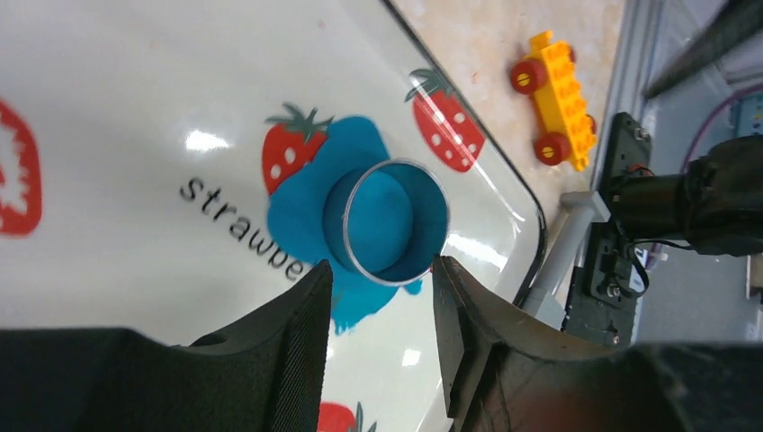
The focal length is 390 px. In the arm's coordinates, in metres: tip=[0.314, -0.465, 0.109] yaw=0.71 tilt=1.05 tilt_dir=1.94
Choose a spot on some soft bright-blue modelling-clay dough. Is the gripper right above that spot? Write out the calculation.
Soft bright-blue modelling-clay dough: at (354, 150)
Spot straight below the gripper: (310, 260)
Gap right in the image ≈ 0.025 m
Gap up in the image ≈ 0.067 m
Image right, in the arm's axes = (cos(yaw), sin(yaw)) = (cos(0.71), sin(0.71)) = (0.758, 0.652)
Image up, in the arm's axes = (-sin(yaw), cos(yaw)) = (-0.652, 0.758)
Move = gap right · image right + gap up · image up = 0.025 · (0.758, 0.652) + 0.067 · (-0.652, 0.758) = (-0.025, 0.067) m
Target = tip + move = (0.314, -0.465) + (-0.025, 0.067) = (0.289, -0.398) m
Distance to move = √((-0.025)² + 0.067²) = 0.072 m
Lined up (within 0.02 m)? 0.072 ≥ 0.02, so no
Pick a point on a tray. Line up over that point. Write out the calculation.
Tray: at (147, 85)
Spot straight below the gripper: (310, 260)
Gap right in the image ≈ -0.085 m
Gap up in the image ≈ 0.082 m
Image right, in the arm's axes = (cos(yaw), sin(yaw)) = (cos(0.71), sin(0.71)) = (0.758, 0.652)
Image up, in the arm's axes = (-sin(yaw), cos(yaw)) = (-0.652, 0.758)
Move = gap right · image right + gap up · image up = -0.085 · (0.758, 0.652) + 0.082 · (-0.652, 0.758) = (-0.118, 0.007) m
Target = tip + move = (0.314, -0.465) + (-0.118, 0.007) = (0.196, -0.458) m
Distance to move = √((-0.118)² + 0.007²) = 0.118 m
Already lined up (within 0.02 m)? 0.118 ≥ 0.02, so no
